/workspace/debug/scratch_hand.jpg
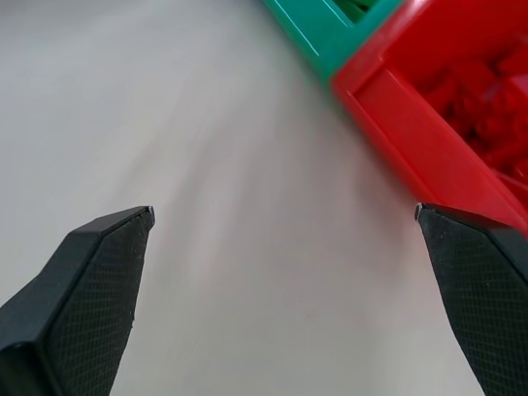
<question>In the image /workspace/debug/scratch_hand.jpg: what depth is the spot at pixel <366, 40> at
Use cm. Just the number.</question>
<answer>17.0</answer>
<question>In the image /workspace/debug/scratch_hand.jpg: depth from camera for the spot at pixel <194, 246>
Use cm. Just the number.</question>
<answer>16.7</answer>
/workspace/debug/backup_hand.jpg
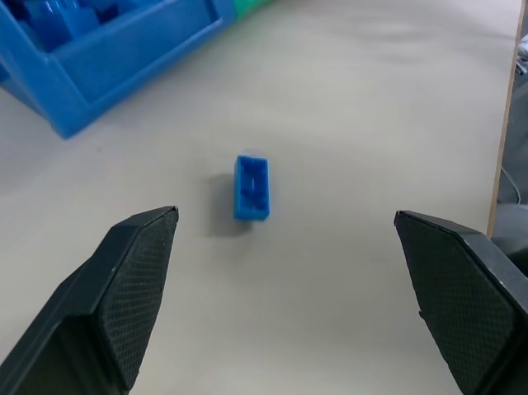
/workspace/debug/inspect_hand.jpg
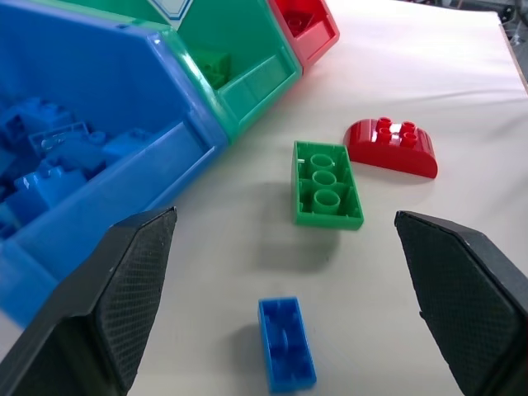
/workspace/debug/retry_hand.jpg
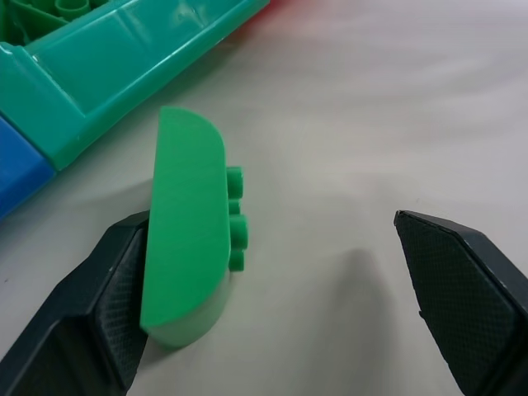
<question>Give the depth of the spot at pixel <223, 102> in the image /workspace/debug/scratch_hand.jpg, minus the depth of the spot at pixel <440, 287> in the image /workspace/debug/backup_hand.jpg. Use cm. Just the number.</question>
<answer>13.2</answer>
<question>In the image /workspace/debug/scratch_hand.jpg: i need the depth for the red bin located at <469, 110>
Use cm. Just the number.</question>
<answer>18.0</answer>
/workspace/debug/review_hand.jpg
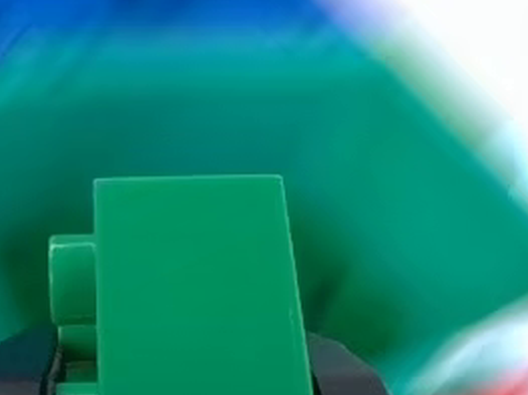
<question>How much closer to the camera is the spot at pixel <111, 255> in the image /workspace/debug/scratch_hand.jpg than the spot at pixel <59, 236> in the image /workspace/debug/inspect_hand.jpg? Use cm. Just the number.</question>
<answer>3.2</answer>
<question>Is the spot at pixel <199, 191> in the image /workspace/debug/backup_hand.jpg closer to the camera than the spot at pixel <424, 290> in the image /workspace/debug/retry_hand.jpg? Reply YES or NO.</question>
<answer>NO.</answer>
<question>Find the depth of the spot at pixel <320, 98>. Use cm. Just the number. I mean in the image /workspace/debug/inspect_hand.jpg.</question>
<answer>29.9</answer>
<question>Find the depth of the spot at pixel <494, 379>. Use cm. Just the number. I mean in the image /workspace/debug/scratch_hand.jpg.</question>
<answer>7.0</answer>
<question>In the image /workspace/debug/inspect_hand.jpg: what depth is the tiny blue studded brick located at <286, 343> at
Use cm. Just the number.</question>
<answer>12.2</answer>
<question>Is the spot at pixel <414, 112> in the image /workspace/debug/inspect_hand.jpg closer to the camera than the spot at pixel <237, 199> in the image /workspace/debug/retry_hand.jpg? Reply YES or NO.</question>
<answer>NO.</answer>
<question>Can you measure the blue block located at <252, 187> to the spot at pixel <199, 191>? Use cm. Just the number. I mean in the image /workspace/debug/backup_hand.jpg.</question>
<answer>2.8</answer>
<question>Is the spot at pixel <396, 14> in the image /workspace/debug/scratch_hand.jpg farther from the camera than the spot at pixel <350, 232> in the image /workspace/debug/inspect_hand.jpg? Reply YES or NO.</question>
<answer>NO.</answer>
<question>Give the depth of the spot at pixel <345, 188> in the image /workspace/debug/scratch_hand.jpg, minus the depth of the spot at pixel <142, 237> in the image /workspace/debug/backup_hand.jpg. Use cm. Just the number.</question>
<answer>11.6</answer>
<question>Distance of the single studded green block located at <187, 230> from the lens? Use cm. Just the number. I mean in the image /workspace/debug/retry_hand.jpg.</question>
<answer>7.4</answer>
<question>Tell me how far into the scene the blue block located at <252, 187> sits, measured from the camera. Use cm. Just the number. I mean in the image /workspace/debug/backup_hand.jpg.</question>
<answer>16.8</answer>
